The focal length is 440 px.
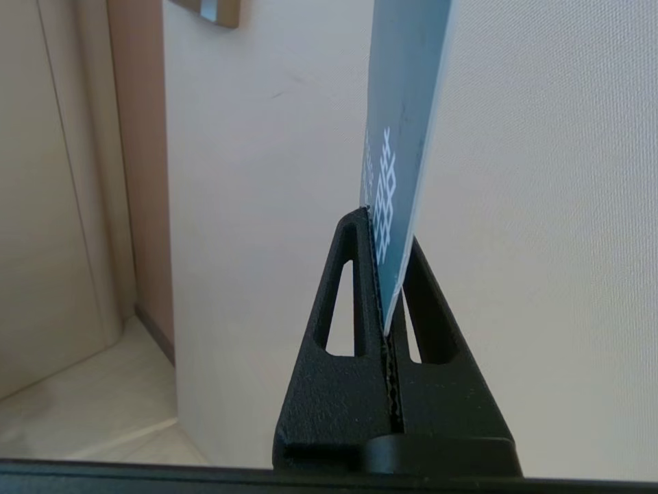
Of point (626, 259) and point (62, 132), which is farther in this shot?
point (62, 132)

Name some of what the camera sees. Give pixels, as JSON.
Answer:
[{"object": "sign", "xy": [406, 131]}]

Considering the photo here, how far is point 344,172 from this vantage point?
34.1cm

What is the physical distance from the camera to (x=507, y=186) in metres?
0.260

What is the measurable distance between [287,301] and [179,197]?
19.5 centimetres

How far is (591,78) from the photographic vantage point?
0.210 m

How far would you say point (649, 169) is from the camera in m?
0.209

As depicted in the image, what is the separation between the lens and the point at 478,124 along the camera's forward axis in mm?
256

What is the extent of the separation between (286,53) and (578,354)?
288mm

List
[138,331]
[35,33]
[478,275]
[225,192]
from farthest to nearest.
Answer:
[138,331] > [35,33] > [225,192] > [478,275]

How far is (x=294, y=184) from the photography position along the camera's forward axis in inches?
15.21

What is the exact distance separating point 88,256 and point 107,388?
30.4 centimetres

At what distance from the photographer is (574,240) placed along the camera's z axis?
24.6 cm

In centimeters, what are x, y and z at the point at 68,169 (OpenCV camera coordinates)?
(-44.3, -13.1, 74.9)

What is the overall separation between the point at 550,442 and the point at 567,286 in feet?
0.418

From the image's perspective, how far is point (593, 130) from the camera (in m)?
0.218

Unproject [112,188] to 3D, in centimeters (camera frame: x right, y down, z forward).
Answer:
(-42.2, -11.4, 85.7)

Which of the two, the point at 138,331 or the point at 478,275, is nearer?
the point at 478,275
